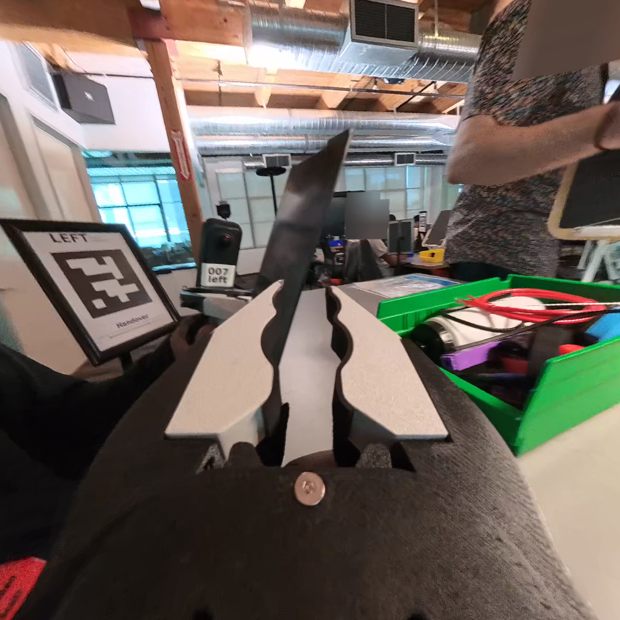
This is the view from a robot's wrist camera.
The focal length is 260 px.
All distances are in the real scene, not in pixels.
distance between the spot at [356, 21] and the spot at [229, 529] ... 128.3 inches
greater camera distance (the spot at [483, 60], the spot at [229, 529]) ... The spot at [483, 60]
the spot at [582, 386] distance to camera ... 8.9 inches
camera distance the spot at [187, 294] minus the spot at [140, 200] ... -176.8 inches
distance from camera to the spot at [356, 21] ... 85.3 inches
